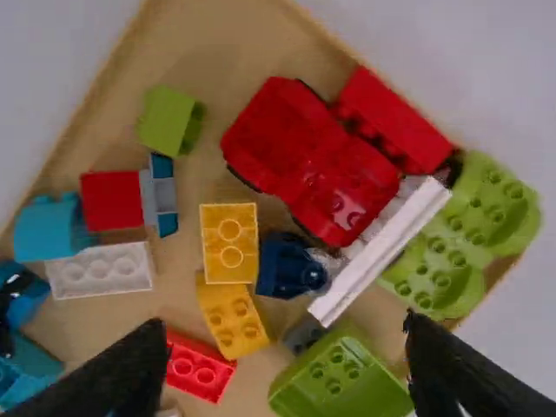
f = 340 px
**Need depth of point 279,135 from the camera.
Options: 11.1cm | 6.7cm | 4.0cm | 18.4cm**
18.4cm

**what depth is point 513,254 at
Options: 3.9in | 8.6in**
8.6in

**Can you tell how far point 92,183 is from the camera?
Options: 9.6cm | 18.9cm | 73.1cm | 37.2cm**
18.9cm

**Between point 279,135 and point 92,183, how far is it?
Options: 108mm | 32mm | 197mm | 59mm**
108mm

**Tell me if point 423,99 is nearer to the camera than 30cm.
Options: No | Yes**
Yes

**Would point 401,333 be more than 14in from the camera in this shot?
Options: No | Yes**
No

